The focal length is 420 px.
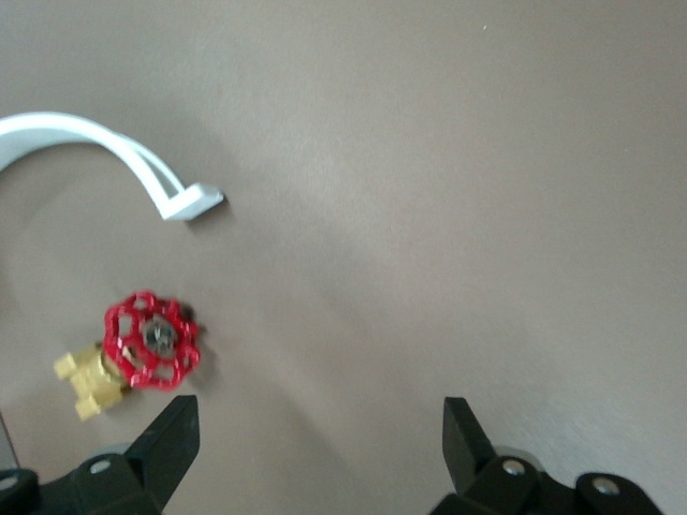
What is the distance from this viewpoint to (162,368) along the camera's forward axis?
0.668 feet

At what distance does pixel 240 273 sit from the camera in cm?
23.3

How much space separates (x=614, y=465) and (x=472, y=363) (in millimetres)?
91

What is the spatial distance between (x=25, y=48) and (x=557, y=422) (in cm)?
36.8

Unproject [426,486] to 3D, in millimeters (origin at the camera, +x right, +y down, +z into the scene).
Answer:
(43, 122, 225)

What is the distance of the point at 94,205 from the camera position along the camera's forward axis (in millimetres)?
239

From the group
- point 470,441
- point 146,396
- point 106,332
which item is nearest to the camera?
point 470,441

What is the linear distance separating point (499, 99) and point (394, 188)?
0.242 ft

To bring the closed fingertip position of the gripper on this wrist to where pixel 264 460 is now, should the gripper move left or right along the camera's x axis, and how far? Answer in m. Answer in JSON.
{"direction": "left", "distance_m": 0.036}

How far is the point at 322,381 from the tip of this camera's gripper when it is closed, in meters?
0.07

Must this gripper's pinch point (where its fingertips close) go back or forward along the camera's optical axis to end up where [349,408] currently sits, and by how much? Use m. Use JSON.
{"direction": "forward", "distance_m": 0.064}

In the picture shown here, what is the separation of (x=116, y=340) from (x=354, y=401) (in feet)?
0.40

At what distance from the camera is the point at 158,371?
0.666 feet

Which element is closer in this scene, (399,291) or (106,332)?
(106,332)

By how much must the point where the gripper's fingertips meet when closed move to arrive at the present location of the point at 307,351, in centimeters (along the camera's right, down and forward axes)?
(-1.1, -1.3, 6.5)

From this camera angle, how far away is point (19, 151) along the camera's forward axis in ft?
0.78

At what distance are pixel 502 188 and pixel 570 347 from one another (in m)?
0.09

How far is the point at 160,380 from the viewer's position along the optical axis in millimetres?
199

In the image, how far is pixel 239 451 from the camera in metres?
0.23

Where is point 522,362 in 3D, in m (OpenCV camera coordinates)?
(0.094, 0.053, 0.221)

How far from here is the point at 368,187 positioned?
0.746 feet

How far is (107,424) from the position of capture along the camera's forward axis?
23.8cm

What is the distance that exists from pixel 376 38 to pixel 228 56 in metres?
0.08

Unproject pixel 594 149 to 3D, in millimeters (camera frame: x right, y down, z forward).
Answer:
(131, -60, 219)

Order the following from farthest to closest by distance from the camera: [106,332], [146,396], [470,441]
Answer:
1. [146,396]
2. [106,332]
3. [470,441]

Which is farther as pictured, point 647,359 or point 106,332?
point 647,359
